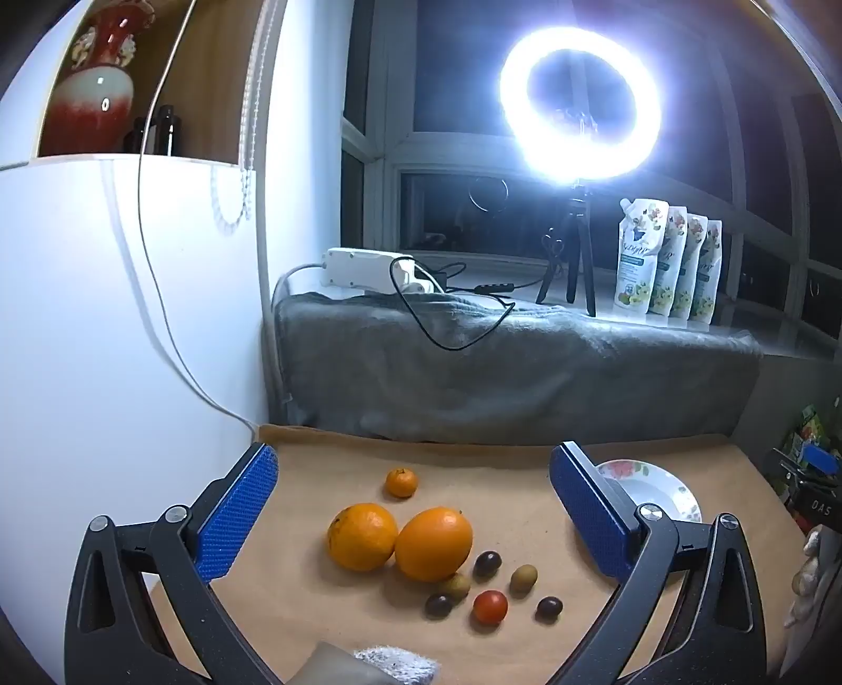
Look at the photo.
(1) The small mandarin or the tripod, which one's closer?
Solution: small mandarin
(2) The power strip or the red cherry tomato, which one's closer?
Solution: red cherry tomato
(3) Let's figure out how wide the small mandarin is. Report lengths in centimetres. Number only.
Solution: 4.0
